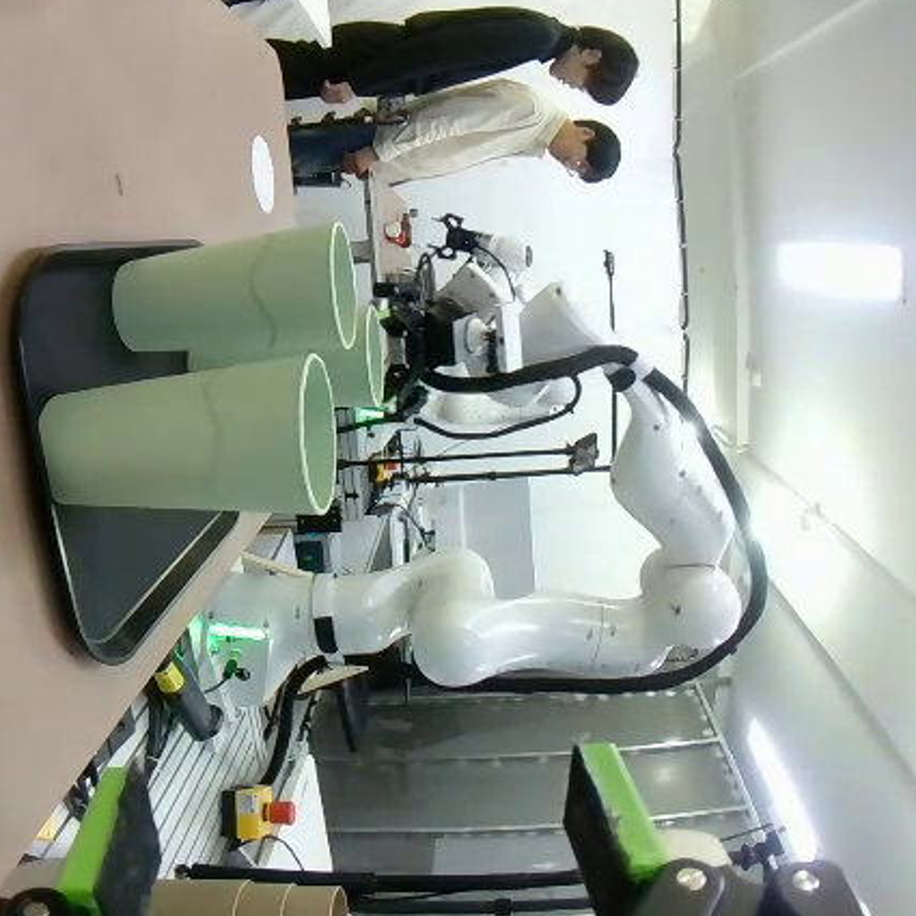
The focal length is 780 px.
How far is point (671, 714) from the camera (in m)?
4.46
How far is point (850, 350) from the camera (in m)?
2.73
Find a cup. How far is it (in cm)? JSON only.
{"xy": [236, 436], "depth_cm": 37.8}
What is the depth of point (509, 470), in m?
2.97
